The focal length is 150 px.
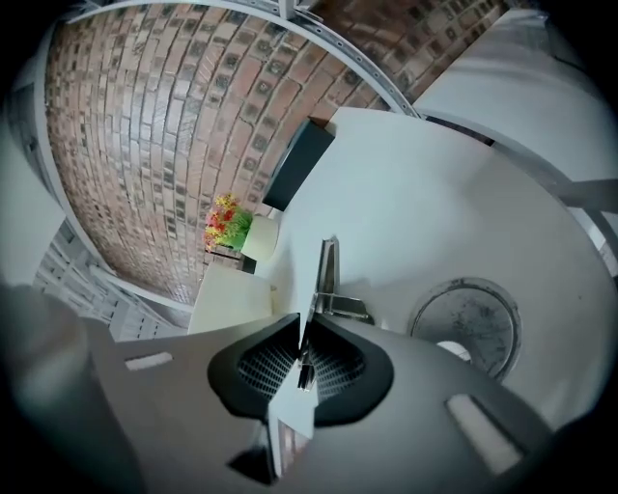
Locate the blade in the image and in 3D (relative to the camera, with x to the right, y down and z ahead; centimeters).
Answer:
(327, 273), at (1.9, 3.0, 14.8)

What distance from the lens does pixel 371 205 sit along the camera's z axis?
133 mm

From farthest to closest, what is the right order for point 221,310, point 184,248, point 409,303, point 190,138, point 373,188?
point 184,248 > point 190,138 > point 221,310 > point 373,188 > point 409,303

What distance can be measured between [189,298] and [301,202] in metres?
1.915

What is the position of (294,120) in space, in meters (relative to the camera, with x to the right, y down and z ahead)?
(-0.039, -0.352, 0.335)

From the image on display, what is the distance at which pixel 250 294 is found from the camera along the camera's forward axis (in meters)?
0.226

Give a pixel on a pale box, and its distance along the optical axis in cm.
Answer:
(233,300), 19.8 cm

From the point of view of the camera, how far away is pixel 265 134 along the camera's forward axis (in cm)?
36.0

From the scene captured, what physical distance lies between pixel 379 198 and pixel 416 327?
110 millimetres

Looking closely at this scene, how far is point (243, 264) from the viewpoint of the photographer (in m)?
0.496

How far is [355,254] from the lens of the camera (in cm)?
13.3

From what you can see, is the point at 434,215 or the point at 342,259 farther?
the point at 342,259

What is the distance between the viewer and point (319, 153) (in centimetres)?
28.7

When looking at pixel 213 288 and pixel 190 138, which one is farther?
pixel 190 138

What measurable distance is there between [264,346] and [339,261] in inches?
4.22

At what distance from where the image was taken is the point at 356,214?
0.148 m

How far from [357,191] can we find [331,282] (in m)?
0.106

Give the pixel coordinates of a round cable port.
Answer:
(464, 319)

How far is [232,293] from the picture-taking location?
204 mm

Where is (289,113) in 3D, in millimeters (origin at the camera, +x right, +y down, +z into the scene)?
(-55, -364, 320)
